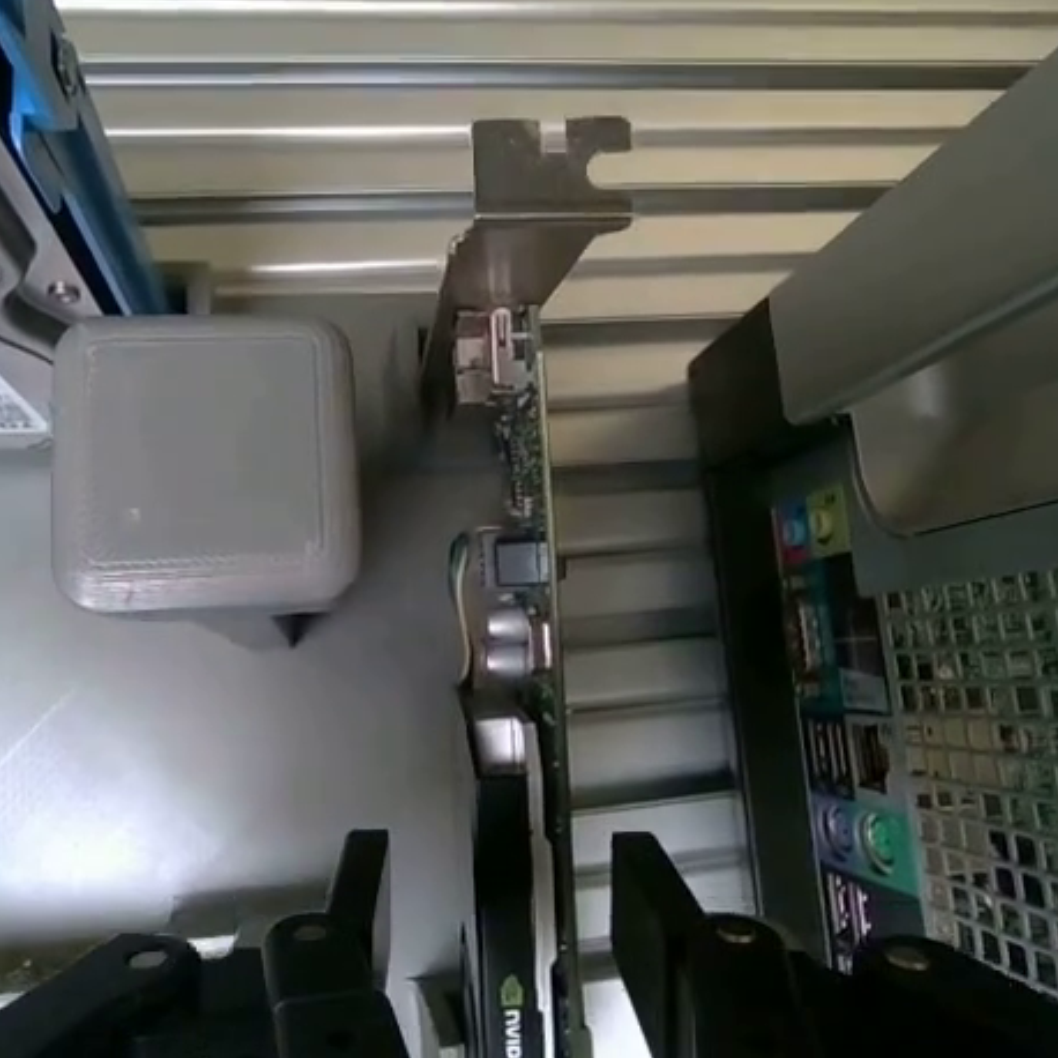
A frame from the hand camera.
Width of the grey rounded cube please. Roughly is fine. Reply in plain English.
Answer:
Roughly 1 inch.
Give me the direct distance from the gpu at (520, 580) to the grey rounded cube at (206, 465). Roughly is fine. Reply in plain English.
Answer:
Best guess: 3 inches.
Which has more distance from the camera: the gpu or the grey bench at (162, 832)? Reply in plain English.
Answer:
Probably the grey bench.
